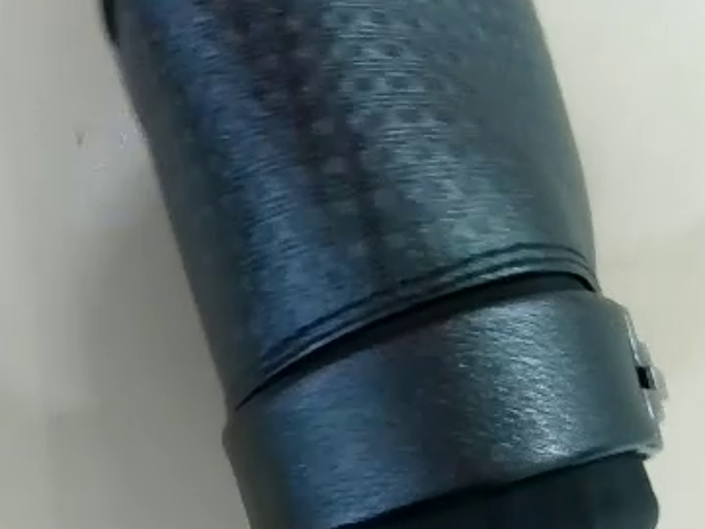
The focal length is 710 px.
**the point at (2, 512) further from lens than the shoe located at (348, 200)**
yep

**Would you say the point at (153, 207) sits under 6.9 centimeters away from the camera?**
nope

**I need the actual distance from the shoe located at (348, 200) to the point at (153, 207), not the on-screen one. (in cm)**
7.7 centimeters

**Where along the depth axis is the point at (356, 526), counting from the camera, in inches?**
3.4 inches

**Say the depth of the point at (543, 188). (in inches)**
4.1 inches

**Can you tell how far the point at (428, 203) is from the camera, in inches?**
3.8 inches

